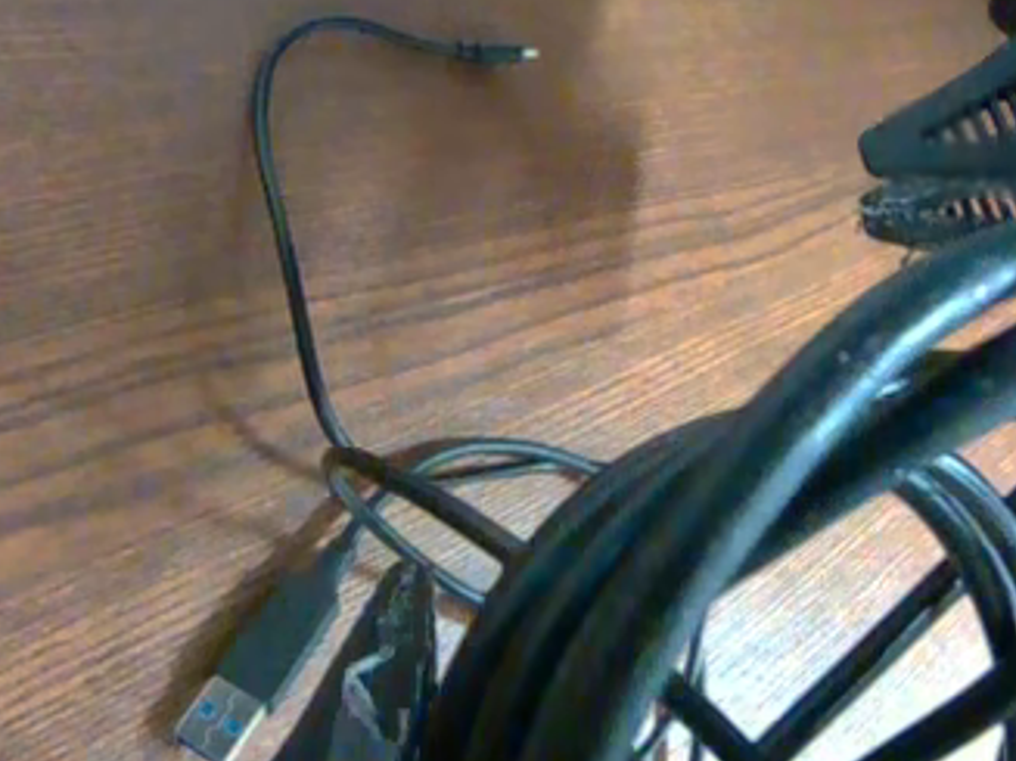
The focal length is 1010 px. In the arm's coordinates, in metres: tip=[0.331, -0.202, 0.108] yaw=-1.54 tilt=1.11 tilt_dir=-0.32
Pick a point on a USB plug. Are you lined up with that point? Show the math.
USB plug: pixel (237, 703)
Where the gripper would land if lowered straight down: (93, 730)
Error right in the picture ≈ 0.025 m
Error up in the picture ≈ 0.007 m
Picture right, in the arm's axes = (cos(yaw), sin(yaw)) = (cos(-1.54), sin(-1.54)) = (0.031, -1.000)
Picture up, in the arm's axes = (-sin(yaw), cos(yaw)) = (1.000, 0.031)
Move = error right × picture right + error up × picture up = 0.025 × (0.031, -1.000) + 0.007 × (1.000, 0.031) = (0.008, -0.025) m
Goal = tip + move = (0.331, -0.202) + (0.008, -0.025) = (0.339, -0.227) m
Distance to move = √(0.008² + (-0.025)²) = 0.026 m
Lined up (within 0.02 m)? 0.026 ≥ 0.02, so no
